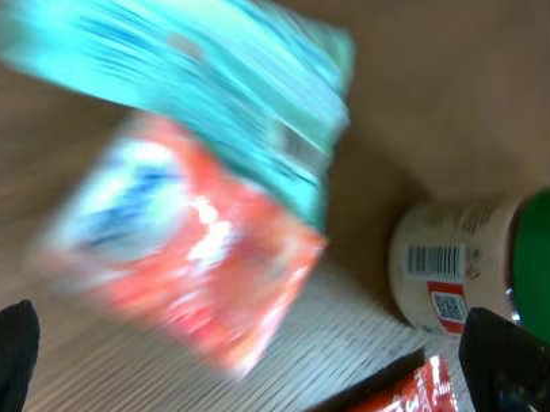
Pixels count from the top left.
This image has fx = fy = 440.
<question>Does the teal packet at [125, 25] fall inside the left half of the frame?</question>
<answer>Yes.</answer>
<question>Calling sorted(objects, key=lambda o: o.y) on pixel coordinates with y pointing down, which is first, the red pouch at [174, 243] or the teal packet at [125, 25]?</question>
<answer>The teal packet.</answer>
